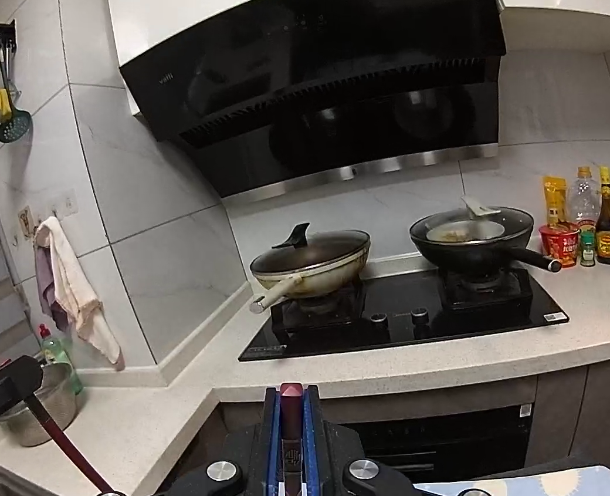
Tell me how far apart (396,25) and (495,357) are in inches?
27.32

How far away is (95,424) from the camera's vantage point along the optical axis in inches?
25.65

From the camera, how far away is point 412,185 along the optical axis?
1.096 metres

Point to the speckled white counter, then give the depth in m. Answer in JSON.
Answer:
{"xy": [466, 361], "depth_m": 0.592}

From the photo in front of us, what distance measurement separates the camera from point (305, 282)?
833 mm

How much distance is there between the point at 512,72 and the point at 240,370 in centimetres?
117.7

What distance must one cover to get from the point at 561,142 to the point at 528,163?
6.05 inches

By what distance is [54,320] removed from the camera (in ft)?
2.476

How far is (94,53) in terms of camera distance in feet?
2.361

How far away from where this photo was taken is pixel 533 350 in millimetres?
555

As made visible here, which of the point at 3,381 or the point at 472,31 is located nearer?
the point at 3,381

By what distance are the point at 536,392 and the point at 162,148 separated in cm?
109.6

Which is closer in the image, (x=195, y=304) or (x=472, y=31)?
(x=472, y=31)

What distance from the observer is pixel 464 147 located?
958 mm

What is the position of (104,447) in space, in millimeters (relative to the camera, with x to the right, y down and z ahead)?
(-403, 381, 562)

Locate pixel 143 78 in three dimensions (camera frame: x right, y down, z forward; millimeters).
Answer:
(-396, -445, 787)

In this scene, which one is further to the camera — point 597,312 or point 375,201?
point 375,201

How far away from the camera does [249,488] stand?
0.069 m
